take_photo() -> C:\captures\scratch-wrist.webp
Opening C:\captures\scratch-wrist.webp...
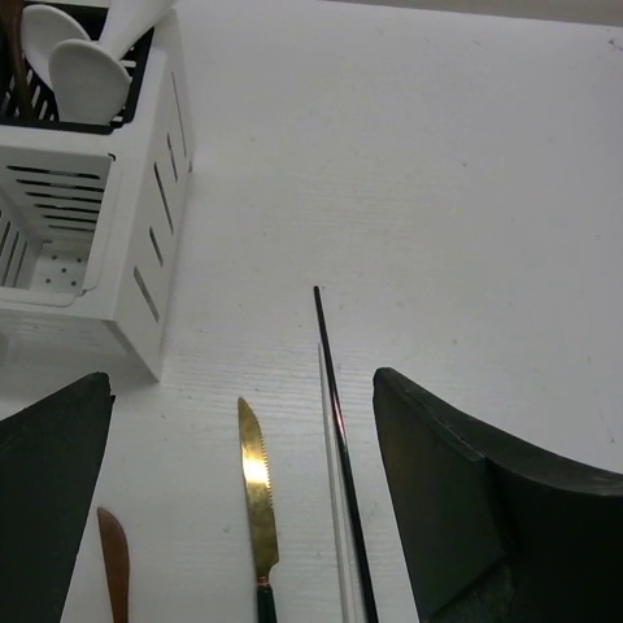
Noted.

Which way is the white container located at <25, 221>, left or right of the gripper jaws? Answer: Left, as far as I can tell.
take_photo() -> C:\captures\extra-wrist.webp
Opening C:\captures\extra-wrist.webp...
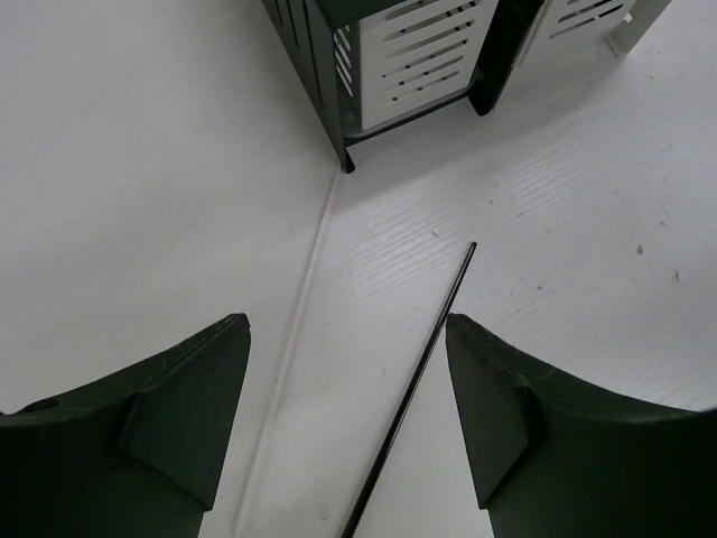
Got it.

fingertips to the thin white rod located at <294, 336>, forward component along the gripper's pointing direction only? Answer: 5.9 cm from the fingertips.
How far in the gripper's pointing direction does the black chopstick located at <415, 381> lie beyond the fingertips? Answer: Around 3.4 cm forward.
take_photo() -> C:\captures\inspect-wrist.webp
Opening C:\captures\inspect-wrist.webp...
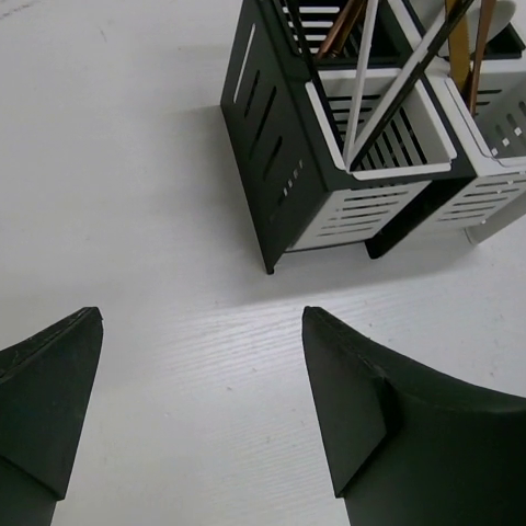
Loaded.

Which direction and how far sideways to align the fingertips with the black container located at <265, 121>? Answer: For the black container located at <265, 121>: 4.4 cm to the right.
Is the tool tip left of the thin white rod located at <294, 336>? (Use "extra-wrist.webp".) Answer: no
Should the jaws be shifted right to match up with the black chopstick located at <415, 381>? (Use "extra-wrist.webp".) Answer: yes
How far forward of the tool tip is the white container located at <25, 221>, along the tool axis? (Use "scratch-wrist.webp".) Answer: 17.0 cm forward.
